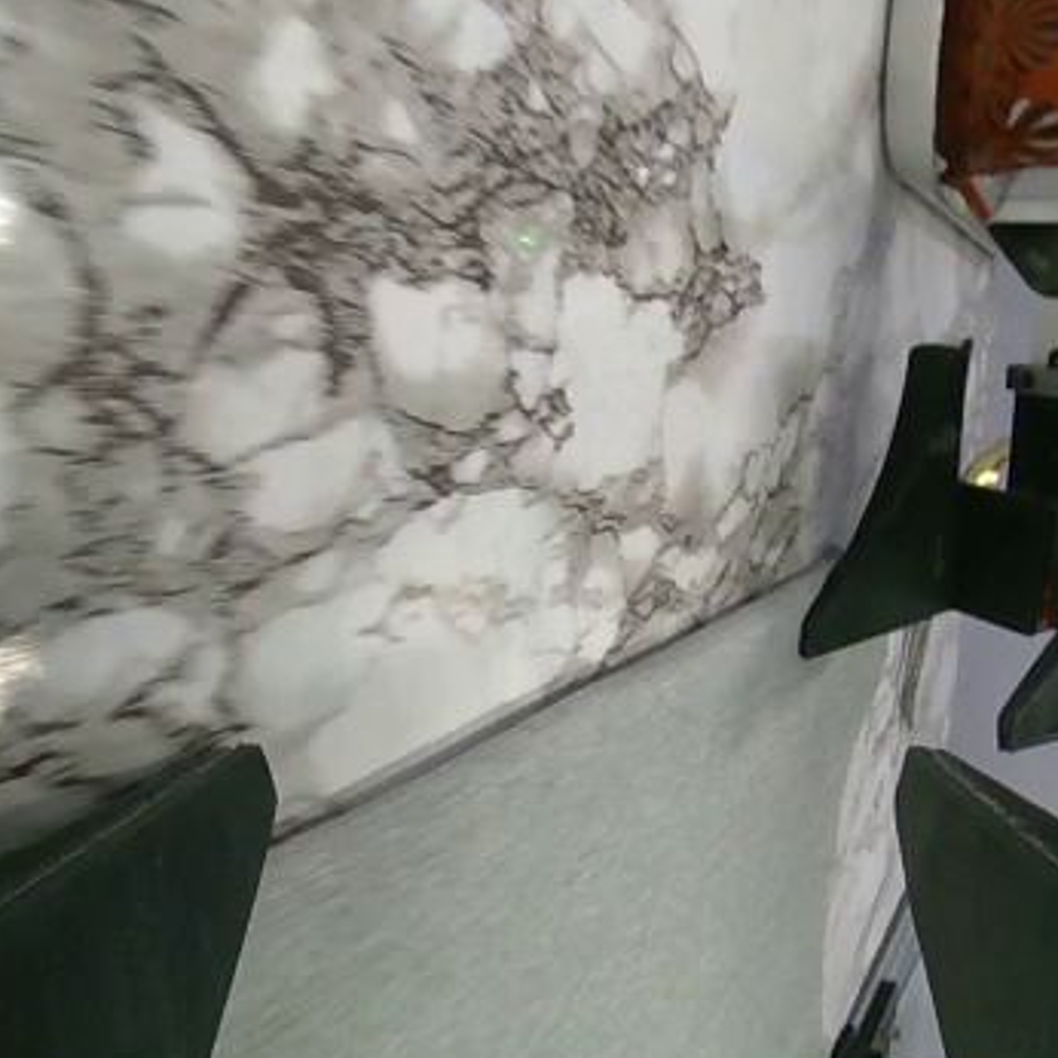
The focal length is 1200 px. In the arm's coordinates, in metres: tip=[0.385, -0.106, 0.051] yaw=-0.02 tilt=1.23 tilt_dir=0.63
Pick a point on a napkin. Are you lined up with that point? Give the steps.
Napkin: pixel (542, 1007)
Spot straight below the gripper: (305, 729)
Offset right in the picture: about 0.075 m
Offset up in the picture: about -0.091 m
Picture right, in the arm's axes = (cos(yaw), sin(yaw)) = (cos(-0.02), sin(-0.02)) = (1.000, -0.020)
Picture up, in the arm's axes = (-sin(yaw), cos(yaw)) = (0.020, 1.000)
Move = offset right * picture right + offset up * picture up = 0.075 * (1.000, -0.020) + (-0.091) * (0.020, 1.000) = (0.073, -0.092) m
New position = tip + move = (0.385, -0.106) + (0.073, -0.092) = (0.458, -0.198) m
Distance to move = sqrt(0.073^2 + (-0.092)^2) = 0.117 m
Lined up (within 0.02 m)? 0.117 >= 0.02, so no
